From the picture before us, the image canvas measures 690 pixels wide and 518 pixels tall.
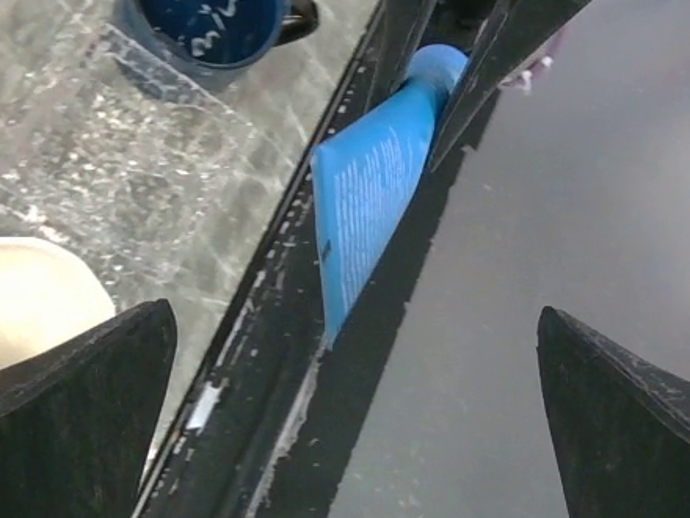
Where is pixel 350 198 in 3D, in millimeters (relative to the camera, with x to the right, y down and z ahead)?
(1, -13, 146)

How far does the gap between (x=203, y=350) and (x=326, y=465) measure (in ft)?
0.388

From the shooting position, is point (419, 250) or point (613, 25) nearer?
point (419, 250)

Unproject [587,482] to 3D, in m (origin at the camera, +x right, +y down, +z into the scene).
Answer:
(0.041, 0.038, 0.113)

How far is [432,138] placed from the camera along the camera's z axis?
0.196 metres

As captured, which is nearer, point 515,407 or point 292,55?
point 292,55

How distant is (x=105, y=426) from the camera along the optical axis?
0.118m

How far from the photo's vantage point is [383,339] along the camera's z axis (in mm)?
506

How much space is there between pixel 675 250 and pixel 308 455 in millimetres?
446

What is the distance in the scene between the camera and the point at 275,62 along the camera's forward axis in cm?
49.3

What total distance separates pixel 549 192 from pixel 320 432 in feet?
0.983

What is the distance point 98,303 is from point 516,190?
384 millimetres

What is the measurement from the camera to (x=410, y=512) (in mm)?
503

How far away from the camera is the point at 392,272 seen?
20.29 inches

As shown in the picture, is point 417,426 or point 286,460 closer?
point 286,460

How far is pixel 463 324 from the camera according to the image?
0.543m

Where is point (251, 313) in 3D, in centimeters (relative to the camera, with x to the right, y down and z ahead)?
(-6.2, 3.6, 46.5)

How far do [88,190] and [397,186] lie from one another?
1.015ft

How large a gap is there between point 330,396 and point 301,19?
0.831ft

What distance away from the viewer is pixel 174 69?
37.3cm

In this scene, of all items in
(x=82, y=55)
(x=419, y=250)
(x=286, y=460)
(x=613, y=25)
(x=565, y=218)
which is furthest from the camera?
(x=613, y=25)

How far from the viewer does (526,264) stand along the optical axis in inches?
22.87

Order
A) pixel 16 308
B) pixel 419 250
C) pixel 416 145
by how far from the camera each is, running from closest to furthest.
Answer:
pixel 416 145 < pixel 16 308 < pixel 419 250
